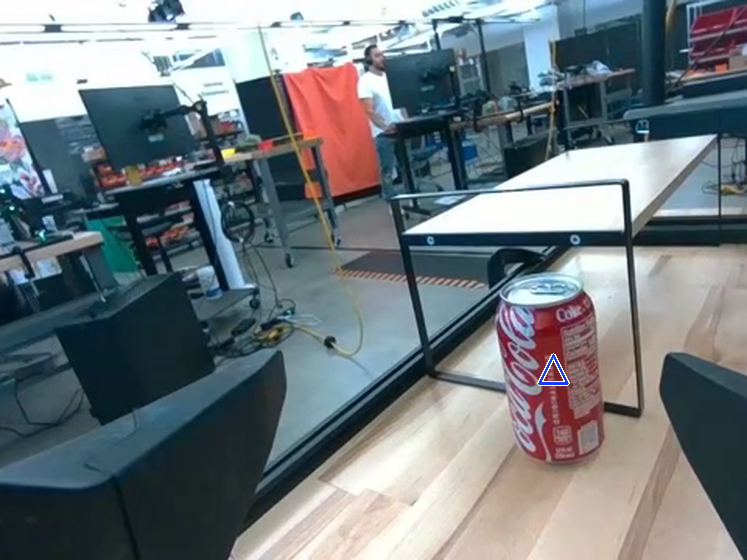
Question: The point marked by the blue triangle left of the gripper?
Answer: No

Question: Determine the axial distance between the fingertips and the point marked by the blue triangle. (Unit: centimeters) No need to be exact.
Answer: 18

